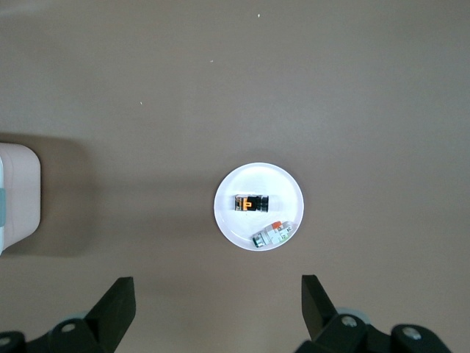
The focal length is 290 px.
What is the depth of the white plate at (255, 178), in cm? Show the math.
Actual size ≈ 18.4 cm
Edges: (214, 206), (303, 206)
Apparent size = 303 - 214 = 89 px
Depth = focal length * actual size / apparent size = 290 * 18.4 / 89 = 60.0 cm
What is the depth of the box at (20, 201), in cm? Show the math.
Actual size ≈ 18.2 cm
Edges: (20, 145), (20, 240)
Apparent size = 240 - 145 = 95 px
Depth = focal length * actual size / apparent size = 290 * 18.2 / 95 = 55.6 cm
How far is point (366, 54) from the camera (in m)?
0.564
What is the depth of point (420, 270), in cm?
61.0
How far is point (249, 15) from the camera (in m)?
0.560
